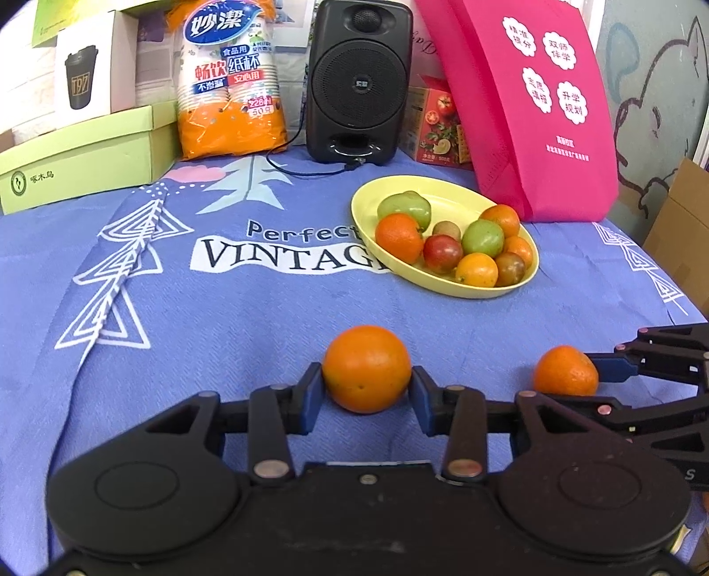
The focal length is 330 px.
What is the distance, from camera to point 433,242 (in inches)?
9.94

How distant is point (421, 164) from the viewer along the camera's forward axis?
16.89 inches

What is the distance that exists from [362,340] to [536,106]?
1.364ft

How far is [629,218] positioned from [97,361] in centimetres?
130.4

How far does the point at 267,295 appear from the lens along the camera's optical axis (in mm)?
211

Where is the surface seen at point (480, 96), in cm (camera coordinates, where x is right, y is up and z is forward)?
(13.9, 24.2, 33.8)

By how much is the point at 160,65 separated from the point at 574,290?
2.042ft

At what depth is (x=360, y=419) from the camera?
6.13 inches

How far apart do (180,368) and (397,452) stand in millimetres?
121

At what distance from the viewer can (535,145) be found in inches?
13.62

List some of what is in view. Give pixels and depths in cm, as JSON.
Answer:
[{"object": "blue cloth", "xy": [222, 319], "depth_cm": 18.7}]

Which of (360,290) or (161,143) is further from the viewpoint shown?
(161,143)

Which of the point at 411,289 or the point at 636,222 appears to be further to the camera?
the point at 636,222

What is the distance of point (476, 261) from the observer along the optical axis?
242mm

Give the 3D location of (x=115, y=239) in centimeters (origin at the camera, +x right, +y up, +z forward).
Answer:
(-22.4, 4.7, 22.9)

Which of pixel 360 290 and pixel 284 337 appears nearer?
pixel 284 337

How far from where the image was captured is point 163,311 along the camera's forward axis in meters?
0.18

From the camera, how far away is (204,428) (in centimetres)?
7.1
